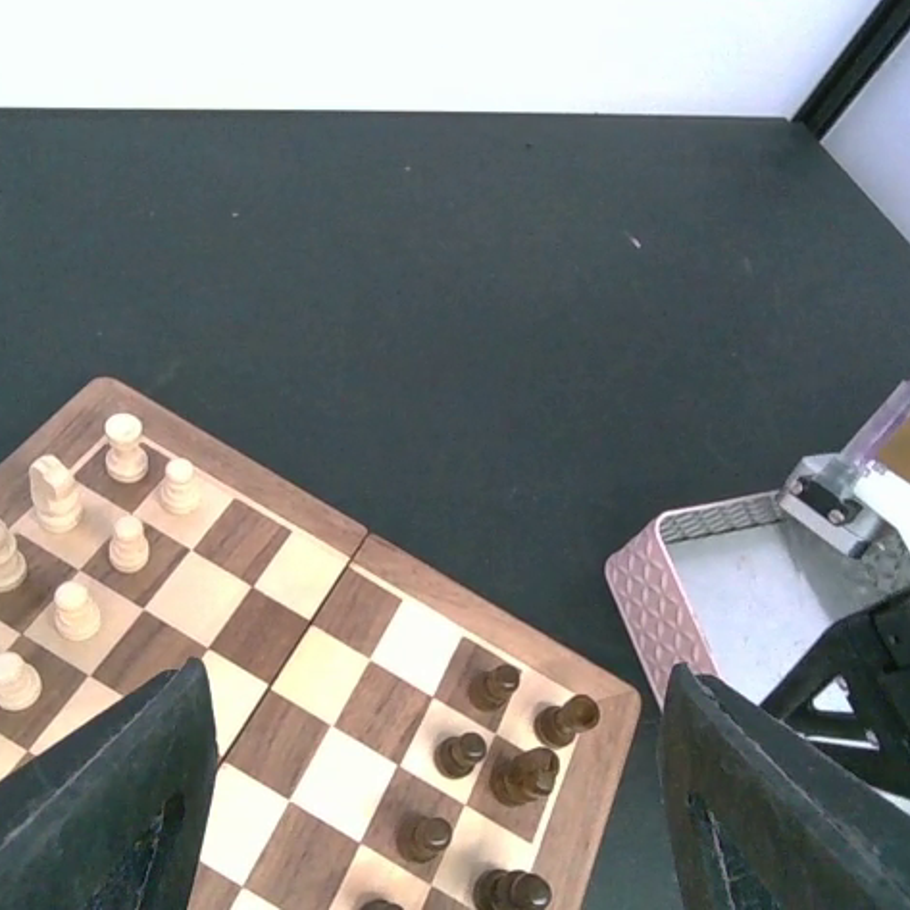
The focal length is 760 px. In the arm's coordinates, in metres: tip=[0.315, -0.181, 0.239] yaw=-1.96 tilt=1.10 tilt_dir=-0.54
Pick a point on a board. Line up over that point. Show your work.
Board: at (341, 649)
Going straight down, the gripper lands at: (269, 886)
Gap right in the image ≈ 0.018 m
Gap up in the image ≈ 0.086 m
Image right, in the arm's axes = (cos(yaw), sin(yaw)) = (cos(-1.96), sin(-1.96)) = (-0.379, -0.925)
Image up, in the arm's axes = (-sin(yaw), cos(yaw)) = (0.925, -0.379)
Move = gap right × image right + gap up × image up = 0.018 × (-0.379, -0.925) + 0.086 × (0.925, -0.379) = (0.073, -0.049) m
Goal = tip + move = (0.315, -0.181) + (0.073, -0.049) = (0.388, -0.230) m
Distance to move = √(0.073² + (-0.049)²) = 0.088 m
Lined up before moving (within 0.02 m)? 0.088 ≥ 0.02, so no
